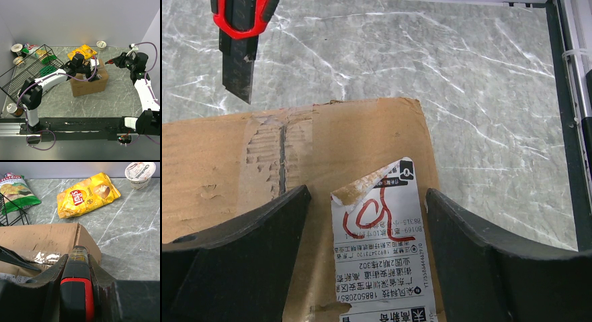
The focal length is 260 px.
Operator: Tell me how far into the scene the spot at (x=536, y=109) sits, measured from the camera. [centimetres] Roughly is fine.
Robot: 38
Operator: Would you say the white label at (x=380, y=262) or the spot at (x=270, y=202) is farther from the camera?
Robot: white label at (x=380, y=262)
Operator: How far is the spot at (x=575, y=79) beyond the spot at (x=326, y=179) as seen from the camera in centimetres? Roughly is fine.
Robot: 25
Operator: Of the spot at (x=468, y=53) and the spot at (x=471, y=294), which one is farther from the camera?
Robot: spot at (x=468, y=53)
